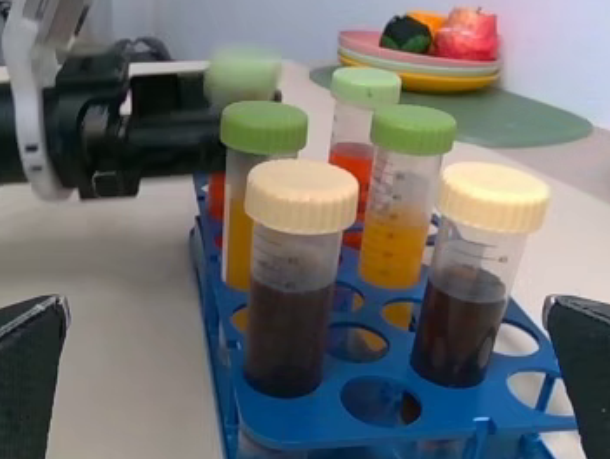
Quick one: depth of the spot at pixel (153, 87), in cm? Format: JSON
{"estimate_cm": 33.1}
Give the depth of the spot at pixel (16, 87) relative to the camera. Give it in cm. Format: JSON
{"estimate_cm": 29.5}
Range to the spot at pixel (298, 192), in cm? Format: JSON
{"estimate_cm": 20.2}
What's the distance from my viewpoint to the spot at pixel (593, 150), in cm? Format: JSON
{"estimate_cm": 68.1}
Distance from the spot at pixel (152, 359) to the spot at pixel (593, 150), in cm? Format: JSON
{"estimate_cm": 52.1}
